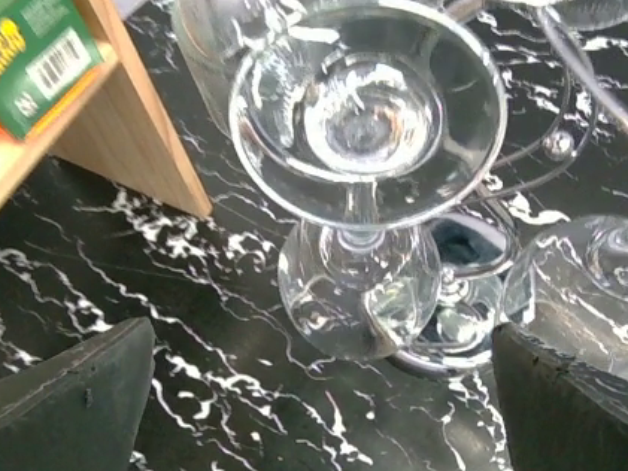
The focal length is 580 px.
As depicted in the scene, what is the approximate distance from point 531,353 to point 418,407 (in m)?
0.346

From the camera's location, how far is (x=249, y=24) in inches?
9.06

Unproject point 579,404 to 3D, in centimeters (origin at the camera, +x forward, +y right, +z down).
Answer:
(9.5, 4.5, 2.8)

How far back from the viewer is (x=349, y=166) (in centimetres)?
15.5

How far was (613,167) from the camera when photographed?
530 millimetres

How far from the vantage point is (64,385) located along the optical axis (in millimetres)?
98

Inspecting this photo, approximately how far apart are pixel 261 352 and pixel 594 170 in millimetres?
343

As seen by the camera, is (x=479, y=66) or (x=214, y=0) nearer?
(x=479, y=66)

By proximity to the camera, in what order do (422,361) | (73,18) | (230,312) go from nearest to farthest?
(73,18) < (422,361) < (230,312)

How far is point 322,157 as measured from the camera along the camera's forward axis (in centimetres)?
15.6

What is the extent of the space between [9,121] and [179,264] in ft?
0.773

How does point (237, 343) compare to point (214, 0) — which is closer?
point (214, 0)

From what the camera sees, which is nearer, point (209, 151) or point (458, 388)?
point (458, 388)

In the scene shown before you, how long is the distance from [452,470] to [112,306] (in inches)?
12.51

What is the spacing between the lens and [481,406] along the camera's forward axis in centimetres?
44.0

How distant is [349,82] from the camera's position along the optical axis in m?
0.166

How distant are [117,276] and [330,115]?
0.419 meters

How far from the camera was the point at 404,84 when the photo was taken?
163 mm

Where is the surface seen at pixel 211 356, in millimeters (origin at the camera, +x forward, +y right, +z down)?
(484, -86, 102)

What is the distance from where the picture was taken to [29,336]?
0.512 metres

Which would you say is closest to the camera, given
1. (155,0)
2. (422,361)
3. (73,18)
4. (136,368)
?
(136,368)

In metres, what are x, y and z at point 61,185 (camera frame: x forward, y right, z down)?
(0.590, -0.253, -0.050)

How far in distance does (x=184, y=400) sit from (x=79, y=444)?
0.383m
